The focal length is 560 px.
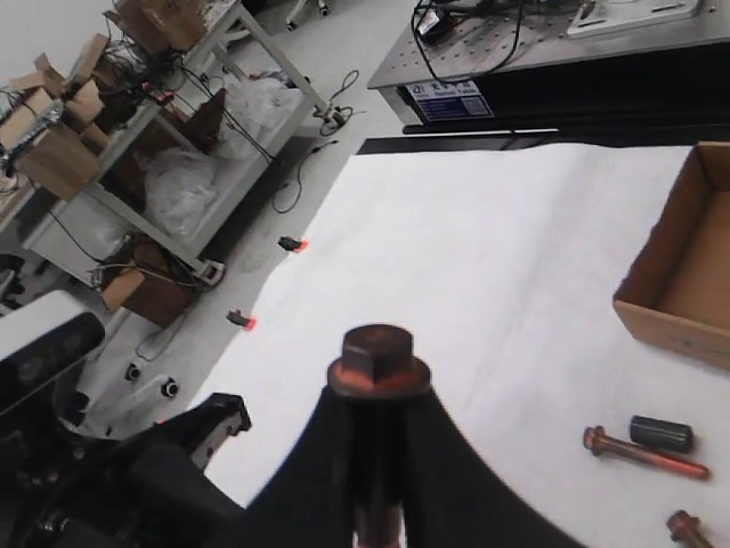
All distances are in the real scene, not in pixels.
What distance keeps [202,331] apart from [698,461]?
2.024 m

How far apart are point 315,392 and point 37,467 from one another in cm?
39.2

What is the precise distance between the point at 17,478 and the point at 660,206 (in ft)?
1.517

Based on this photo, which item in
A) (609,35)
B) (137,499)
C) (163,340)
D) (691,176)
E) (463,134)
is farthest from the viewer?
(163,340)

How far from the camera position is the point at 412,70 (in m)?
0.738

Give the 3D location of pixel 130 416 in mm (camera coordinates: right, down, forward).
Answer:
(-914, 628, 2133)

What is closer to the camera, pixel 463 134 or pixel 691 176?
pixel 691 176

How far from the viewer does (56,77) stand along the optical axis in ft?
8.245

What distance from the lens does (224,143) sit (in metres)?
2.582

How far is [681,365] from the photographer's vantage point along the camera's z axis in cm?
38.2

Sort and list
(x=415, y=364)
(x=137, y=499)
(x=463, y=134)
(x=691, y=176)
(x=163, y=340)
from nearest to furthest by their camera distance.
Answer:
(x=415, y=364) < (x=137, y=499) < (x=691, y=176) < (x=463, y=134) < (x=163, y=340)

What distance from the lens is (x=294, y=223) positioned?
2197 mm

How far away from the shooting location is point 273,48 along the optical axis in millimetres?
2351

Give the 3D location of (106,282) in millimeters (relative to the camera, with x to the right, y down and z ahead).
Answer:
(-1041, 129, 2208)

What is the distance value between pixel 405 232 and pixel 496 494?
1.863 ft

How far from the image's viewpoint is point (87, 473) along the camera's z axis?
7.56 inches

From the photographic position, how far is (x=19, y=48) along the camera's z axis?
10.107 feet

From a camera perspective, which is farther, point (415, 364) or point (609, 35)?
point (609, 35)

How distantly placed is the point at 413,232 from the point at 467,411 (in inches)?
9.10

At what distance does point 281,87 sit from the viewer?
2506 mm

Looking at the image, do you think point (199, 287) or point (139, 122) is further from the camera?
point (199, 287)

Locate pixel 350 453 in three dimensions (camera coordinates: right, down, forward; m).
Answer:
(-0.004, 0.032, 0.089)

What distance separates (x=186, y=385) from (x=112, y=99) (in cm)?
109.9
